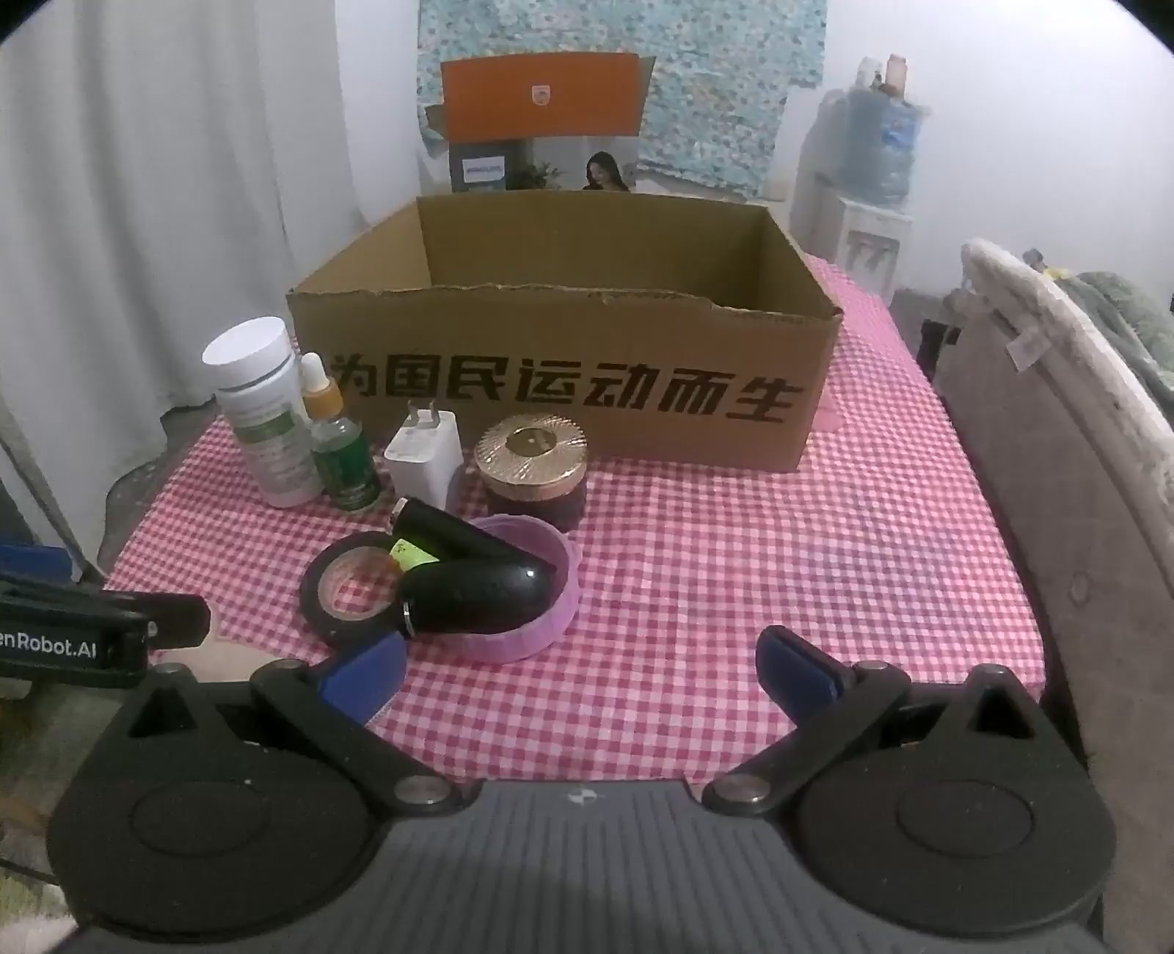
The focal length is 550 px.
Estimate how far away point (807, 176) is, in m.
1.56
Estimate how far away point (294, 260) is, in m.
1.39
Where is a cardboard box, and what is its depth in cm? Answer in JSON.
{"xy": [674, 326], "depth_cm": 26.2}
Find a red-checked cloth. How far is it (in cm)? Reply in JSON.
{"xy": [874, 551], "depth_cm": 28.1}
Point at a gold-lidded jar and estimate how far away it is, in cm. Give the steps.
Pixel: (532, 459)
Edge pixels: (478, 469), (586, 473)
Apparent size = √((586 − 478)² + (473 − 469)²) = 108 px
Real size ≈ 5.3 cm
Depth = focal length × real size / apparent size = 550 × 5.3 / 108 = 27.0 cm
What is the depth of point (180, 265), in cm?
96.6
